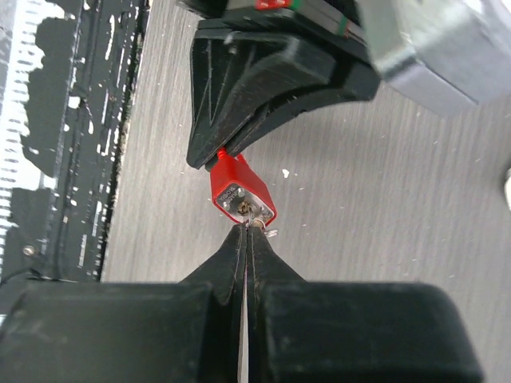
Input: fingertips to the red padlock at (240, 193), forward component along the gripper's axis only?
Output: ~19mm.
